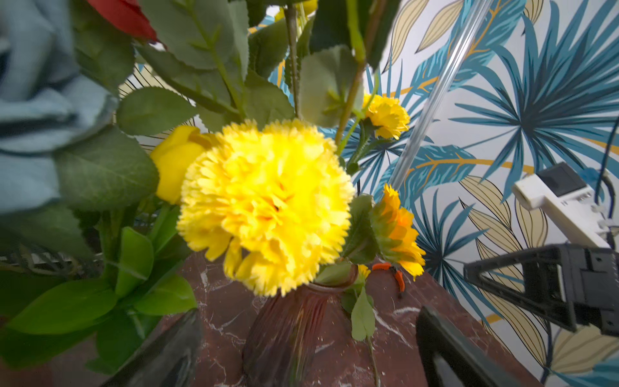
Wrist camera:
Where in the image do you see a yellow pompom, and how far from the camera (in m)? 268,207, 0.078 m
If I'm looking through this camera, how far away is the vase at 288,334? Approx. 0.253 m
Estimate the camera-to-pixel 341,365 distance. Approx. 0.370 m
